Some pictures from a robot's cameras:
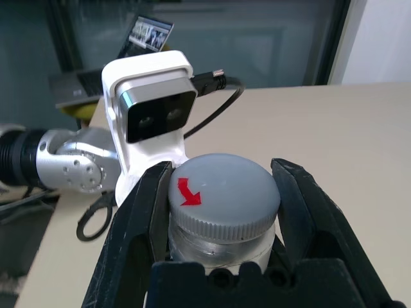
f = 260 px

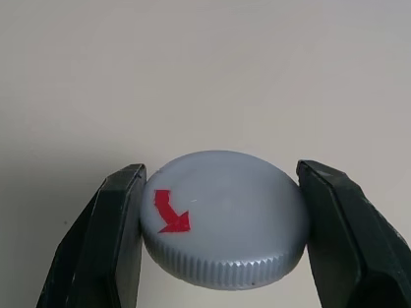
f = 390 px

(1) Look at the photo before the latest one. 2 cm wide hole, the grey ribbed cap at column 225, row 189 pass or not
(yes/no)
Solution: No.
